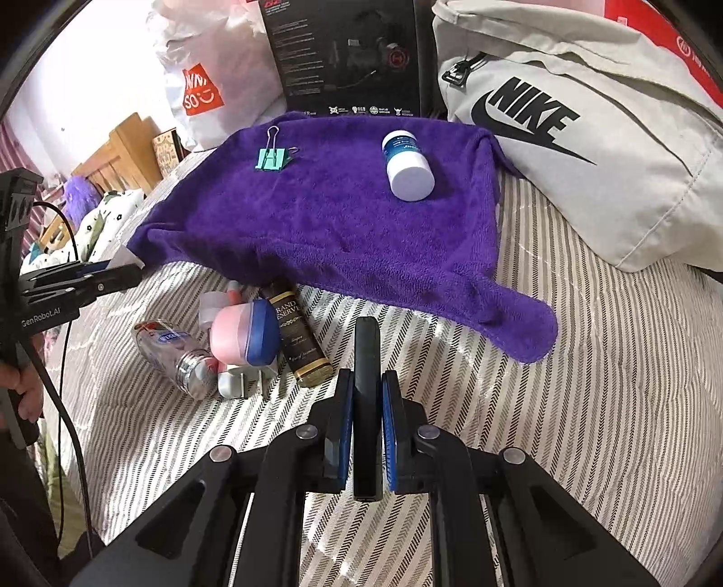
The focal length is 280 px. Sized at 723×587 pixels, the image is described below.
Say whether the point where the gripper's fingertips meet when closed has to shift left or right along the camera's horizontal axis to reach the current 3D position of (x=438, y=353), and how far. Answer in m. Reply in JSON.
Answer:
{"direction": "right", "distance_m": 0.041}

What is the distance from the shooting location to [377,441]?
0.099 metres

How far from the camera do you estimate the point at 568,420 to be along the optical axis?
0.406ft

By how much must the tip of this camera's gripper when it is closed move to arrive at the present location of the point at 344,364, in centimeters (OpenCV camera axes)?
(-1.5, -0.3, 3.4)

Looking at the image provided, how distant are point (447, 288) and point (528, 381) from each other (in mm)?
76

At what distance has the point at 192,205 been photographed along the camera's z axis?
27.0 centimetres

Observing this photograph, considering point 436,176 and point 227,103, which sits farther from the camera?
point 227,103

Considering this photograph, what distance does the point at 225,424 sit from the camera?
15.0 centimetres

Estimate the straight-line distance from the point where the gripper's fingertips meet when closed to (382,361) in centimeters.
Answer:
3.4

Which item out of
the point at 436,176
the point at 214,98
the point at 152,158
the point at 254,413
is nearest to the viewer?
the point at 254,413

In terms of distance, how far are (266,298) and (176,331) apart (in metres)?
0.071

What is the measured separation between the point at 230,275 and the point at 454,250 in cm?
17.1

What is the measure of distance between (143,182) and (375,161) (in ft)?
2.951

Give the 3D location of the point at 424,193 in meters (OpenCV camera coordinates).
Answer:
(0.047, -0.093, 0.212)

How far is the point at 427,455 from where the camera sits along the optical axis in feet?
0.227

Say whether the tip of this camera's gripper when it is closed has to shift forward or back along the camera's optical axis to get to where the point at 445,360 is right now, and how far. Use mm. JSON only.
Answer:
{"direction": "forward", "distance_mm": 26}

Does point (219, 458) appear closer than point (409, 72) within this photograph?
Yes

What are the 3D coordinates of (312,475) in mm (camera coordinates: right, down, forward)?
(-14, 44, 63)

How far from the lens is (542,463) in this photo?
115mm

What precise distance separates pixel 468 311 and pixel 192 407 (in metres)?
0.190

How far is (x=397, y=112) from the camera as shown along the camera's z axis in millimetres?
308

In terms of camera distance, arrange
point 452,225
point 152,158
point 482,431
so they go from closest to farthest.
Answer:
point 482,431 < point 452,225 < point 152,158

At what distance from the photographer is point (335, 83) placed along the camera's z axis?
29.1cm

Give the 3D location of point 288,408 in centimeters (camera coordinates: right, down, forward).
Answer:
(-4.7, 6.0, 15.3)

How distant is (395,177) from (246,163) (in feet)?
0.735

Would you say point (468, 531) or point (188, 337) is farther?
point (188, 337)

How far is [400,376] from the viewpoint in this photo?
0.155 m
